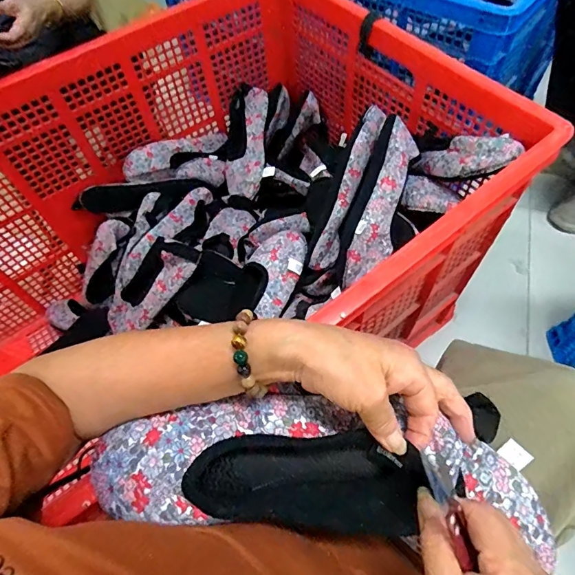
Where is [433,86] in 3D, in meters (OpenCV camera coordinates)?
(0.239, -0.329, 0.680)

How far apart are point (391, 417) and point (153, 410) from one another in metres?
0.172

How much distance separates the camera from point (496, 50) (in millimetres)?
792

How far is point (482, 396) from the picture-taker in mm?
371

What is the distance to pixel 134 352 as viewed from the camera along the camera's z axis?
294mm

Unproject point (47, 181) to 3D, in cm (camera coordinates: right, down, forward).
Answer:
(-48.2, -21.2, 83.3)

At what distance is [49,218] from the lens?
34.82 inches

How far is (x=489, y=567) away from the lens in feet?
0.714

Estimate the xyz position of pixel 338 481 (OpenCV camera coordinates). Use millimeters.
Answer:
(38, 142, 306)

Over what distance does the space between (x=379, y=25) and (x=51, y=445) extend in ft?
2.484

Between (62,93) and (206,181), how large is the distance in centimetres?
31.2

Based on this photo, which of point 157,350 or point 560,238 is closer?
point 157,350

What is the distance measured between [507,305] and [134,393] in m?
1.011

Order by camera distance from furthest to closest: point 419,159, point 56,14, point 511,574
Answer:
point 56,14, point 419,159, point 511,574

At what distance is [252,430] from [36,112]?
710 mm

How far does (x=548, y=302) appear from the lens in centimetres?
102.4

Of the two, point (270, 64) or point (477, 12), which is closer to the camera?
point (477, 12)

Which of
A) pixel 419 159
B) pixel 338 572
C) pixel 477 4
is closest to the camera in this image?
pixel 338 572

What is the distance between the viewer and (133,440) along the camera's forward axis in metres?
0.300

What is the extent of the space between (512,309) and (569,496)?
798 millimetres

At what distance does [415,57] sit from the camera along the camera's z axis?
0.681 m

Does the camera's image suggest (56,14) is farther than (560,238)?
No

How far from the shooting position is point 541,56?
3.649ft
